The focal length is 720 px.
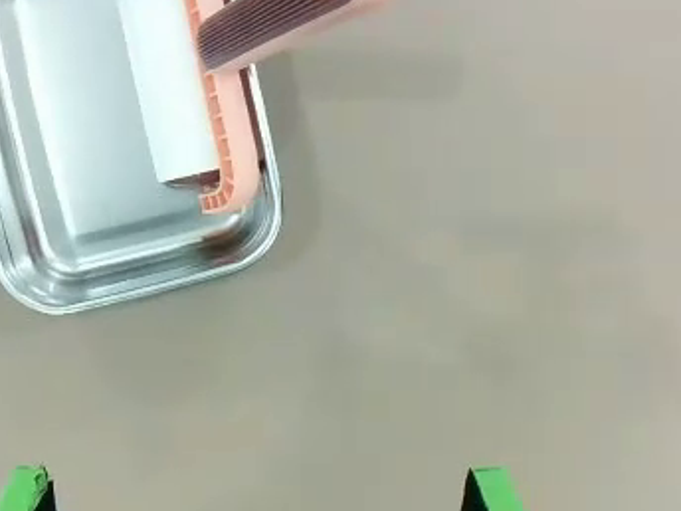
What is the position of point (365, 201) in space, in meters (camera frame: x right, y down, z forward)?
(0.013, -0.028, 0.366)

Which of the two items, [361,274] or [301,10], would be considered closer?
[301,10]

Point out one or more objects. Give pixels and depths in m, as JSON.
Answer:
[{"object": "beige bench", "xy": [527, 256], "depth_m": 0.388}, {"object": "rectangular steel pan", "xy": [60, 117], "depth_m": 0.330}]

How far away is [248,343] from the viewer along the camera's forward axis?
36.0cm

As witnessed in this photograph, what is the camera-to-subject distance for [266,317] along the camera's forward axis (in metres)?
0.361

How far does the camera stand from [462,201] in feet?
1.236

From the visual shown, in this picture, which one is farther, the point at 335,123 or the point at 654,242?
the point at 654,242

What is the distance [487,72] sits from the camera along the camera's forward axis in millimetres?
372

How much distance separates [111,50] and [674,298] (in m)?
0.351

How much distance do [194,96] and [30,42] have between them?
0.338 feet

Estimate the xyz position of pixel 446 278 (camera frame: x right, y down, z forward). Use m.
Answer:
(0.056, 0.012, 0.380)

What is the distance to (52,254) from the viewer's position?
12.96 inches

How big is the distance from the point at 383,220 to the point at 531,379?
0.416 feet

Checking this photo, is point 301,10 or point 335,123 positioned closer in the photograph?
point 301,10

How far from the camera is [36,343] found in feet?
1.108

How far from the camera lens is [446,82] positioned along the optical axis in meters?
0.368

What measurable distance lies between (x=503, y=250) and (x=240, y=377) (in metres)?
0.156

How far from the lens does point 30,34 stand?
0.322m
